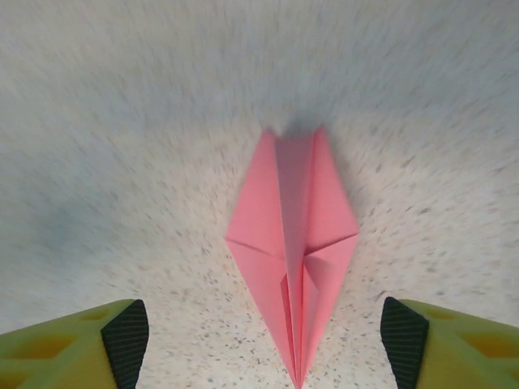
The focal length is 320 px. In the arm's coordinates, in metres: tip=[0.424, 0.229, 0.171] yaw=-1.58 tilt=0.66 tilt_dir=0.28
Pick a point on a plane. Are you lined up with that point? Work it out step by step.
Plane: pixel (292, 251)
Going straight down, the gripper lands at: (307, 276)
Offset right in the picture ≈ -0.011 m
Offset up in the picture ≈ 0.018 m
Picture right, in the arm's axes = (cos(yaw), sin(yaw)) = (cos(-1.58), sin(-1.58)) = (-0.009, -1.000)
Picture up, in the arm's axes = (-sin(yaw), cos(yaw)) = (1.000, -0.009)
Move = offset right × picture right + offset up × picture up = -0.011 × (-0.009, -1.000) + 0.018 × (1.000, -0.009) = (0.018, 0.011) m
Target = tip + move = (0.424, 0.229) + (0.018, 0.011) = (0.442, 0.240) m
Distance to move = √(0.018² + 0.011²) = 0.021 m
Lined up (within 0.02 m)? 0.021 ≥ 0.02, so no
